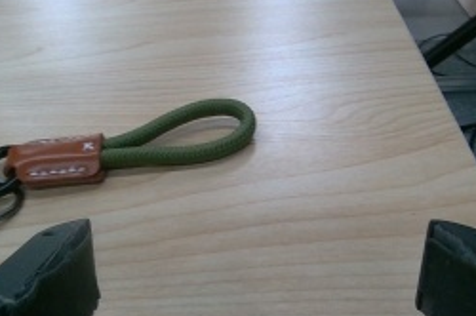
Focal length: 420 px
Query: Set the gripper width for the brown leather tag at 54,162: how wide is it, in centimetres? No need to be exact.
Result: 2 centimetres
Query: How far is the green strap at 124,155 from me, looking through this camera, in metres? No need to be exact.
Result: 0.17 metres
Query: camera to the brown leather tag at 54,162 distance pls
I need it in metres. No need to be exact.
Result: 0.16 metres
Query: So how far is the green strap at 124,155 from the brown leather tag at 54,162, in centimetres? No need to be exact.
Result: 3 centimetres
